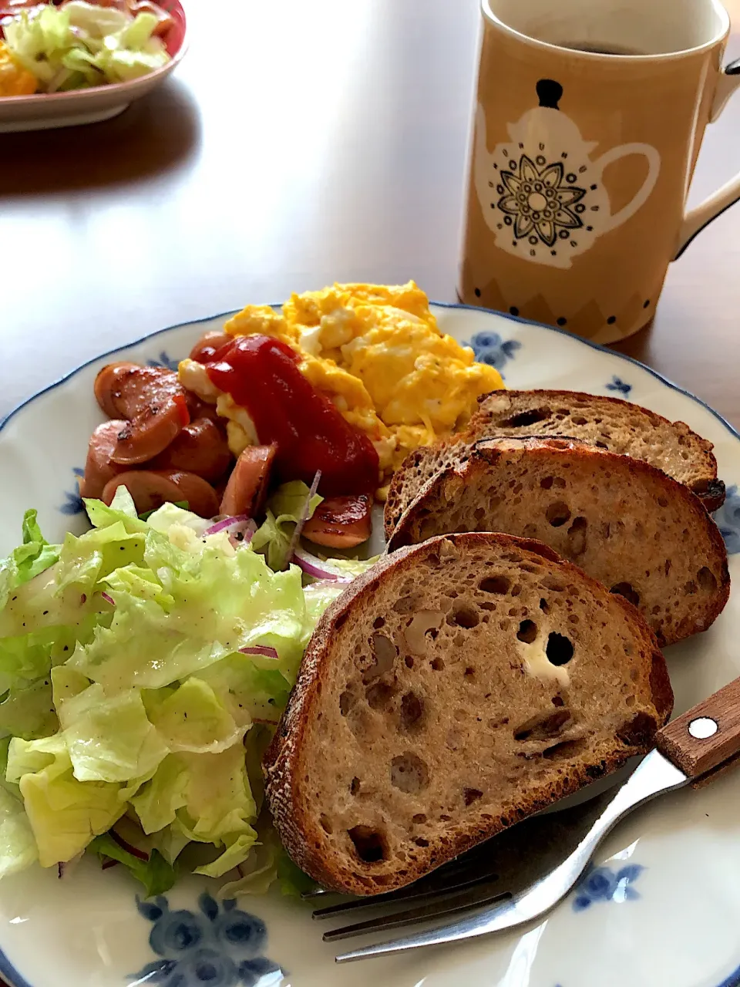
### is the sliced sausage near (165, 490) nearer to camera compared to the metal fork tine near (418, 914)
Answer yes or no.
No.

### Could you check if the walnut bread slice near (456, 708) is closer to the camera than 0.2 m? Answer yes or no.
No.

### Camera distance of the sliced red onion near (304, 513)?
0.413 m.

